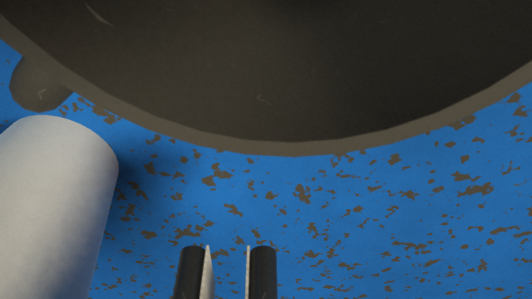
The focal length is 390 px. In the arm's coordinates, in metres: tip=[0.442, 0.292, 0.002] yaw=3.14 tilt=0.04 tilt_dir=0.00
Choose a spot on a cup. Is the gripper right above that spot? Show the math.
Cup: pixel (52, 207)
Spot straight below the gripper: (247, 114)
Offset right in the image: about -0.068 m
Offset up in the image: about -0.007 m
Image right, in the arm's axes = (cos(yaw), sin(yaw)) = (cos(3.14), sin(3.14)) = (-1.000, 0.002)
Image up, in the arm's axes = (-sin(yaw), cos(yaw)) = (-0.002, -1.000)
Move = offset right * image right + offset up * image up = -0.068 * (-1.000, 0.002) + (-0.007) * (-0.002, -1.000) = (0.068, 0.007) m
New position = tip + move = (0.442, 0.292) + (0.068, 0.007) = (0.510, 0.299) m
Length of the move = sqrt(0.068^2 + 0.007^2) = 0.068 m
Lined up (within 0.02 m)? 0.068 >= 0.02, so no
